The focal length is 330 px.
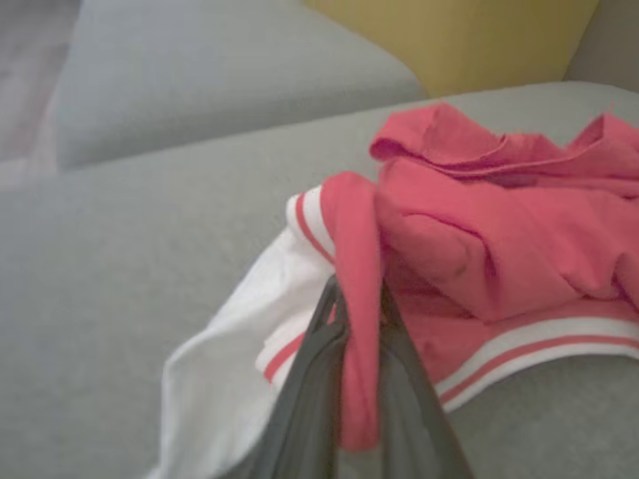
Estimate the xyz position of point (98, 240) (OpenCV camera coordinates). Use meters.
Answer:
(-0.131, 0.001, 0.204)

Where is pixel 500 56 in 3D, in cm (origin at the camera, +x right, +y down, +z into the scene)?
(31.4, -31.9, 53.8)

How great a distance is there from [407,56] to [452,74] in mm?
113

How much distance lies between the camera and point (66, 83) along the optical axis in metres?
0.489

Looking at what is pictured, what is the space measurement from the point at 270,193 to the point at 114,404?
0.147m

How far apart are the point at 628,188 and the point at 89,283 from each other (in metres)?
0.302

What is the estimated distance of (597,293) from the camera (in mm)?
121

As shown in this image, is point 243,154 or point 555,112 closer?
point 243,154

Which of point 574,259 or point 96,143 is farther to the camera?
point 96,143

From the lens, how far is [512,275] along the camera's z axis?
108 mm

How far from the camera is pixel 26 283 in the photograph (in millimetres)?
183

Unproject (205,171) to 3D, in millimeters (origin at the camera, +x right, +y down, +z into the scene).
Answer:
(-86, -52, 260)

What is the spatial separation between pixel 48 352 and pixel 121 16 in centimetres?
75.8

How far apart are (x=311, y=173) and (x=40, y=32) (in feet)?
8.421

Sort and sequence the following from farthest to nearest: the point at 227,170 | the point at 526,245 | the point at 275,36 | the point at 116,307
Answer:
the point at 275,36 > the point at 227,170 > the point at 116,307 > the point at 526,245

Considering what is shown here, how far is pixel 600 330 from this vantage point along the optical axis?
0.421ft

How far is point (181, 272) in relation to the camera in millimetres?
182

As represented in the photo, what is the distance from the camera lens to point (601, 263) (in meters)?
0.118

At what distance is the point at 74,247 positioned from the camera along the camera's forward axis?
0.201 meters

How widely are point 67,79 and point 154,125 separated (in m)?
0.197

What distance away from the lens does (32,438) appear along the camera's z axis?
12.6 cm

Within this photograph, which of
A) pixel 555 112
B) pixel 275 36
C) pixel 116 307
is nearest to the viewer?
pixel 116 307

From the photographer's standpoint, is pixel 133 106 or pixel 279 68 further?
pixel 279 68
